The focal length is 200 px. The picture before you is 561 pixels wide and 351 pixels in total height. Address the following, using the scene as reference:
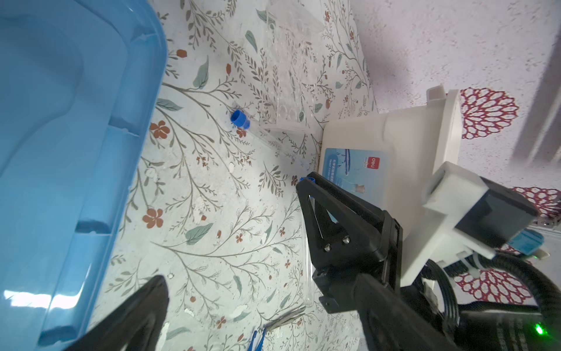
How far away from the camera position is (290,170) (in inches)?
12.17

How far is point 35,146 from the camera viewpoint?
0.403 ft

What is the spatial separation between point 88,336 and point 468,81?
2.137 feet

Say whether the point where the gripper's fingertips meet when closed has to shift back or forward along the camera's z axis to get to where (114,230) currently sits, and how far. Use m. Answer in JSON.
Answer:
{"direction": "forward", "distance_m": 0.058}

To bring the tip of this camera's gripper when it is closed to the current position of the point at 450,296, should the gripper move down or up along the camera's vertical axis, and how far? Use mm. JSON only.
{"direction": "down", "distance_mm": 36}

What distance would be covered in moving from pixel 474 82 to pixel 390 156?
351mm

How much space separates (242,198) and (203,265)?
0.084 meters

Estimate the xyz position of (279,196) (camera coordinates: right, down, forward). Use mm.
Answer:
(22, 33, 299)

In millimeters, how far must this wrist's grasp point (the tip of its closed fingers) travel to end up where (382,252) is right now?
112

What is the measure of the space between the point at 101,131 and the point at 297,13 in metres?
0.278

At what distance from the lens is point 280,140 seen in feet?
0.935

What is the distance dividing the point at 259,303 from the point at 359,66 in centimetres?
47.2

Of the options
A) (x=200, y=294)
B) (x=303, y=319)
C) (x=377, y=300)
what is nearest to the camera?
(x=377, y=300)

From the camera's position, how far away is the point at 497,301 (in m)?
0.616

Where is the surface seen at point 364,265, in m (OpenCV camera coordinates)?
(0.084, 0.072, 0.164)

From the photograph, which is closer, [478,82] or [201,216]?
[201,216]

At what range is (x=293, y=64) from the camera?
28.2 cm

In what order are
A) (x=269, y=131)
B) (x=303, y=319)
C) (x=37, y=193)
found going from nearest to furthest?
(x=37, y=193)
(x=269, y=131)
(x=303, y=319)

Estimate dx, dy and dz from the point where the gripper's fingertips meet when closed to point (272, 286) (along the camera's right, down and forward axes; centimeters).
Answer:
(1.5, 12.0, 22.5)

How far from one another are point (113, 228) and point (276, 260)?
0.231 m

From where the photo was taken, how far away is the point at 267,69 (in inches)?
9.83

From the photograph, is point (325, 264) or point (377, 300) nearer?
point (377, 300)

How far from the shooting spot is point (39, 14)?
117mm

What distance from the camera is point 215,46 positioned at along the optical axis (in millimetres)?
201

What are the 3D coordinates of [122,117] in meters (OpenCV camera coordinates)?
(-0.108, -0.041, 0.150)

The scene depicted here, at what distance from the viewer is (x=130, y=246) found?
17.3 centimetres

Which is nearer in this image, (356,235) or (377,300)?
(377,300)
